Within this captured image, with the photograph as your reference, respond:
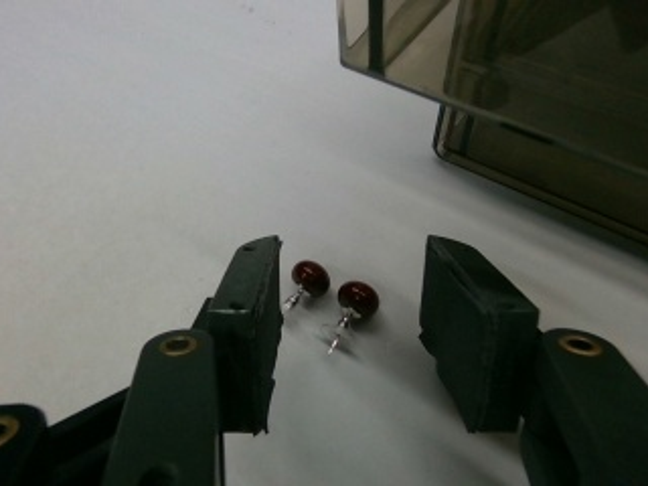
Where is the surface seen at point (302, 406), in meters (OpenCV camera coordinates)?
(-0.005, 0.041, 0.110)

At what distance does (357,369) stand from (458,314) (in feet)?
0.145

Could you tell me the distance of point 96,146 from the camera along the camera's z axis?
0.169 m

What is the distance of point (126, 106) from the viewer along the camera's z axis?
0.595 ft

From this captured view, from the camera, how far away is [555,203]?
13.7 cm

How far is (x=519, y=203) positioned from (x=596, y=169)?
2.4cm

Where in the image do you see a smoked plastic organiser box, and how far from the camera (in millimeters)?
(578, 112), 55 millimeters

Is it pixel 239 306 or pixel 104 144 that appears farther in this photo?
pixel 104 144

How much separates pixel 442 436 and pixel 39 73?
22.4cm

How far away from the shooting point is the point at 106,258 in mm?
139

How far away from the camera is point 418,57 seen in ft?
0.207

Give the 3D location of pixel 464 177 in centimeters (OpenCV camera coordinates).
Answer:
(4.7, -2.2, 14.8)

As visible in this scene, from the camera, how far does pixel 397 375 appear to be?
0.113 m

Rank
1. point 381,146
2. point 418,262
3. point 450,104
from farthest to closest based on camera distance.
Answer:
point 381,146, point 418,262, point 450,104

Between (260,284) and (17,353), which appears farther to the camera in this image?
(17,353)

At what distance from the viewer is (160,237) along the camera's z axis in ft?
0.466

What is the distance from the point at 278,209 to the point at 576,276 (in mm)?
91

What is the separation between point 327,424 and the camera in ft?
0.352
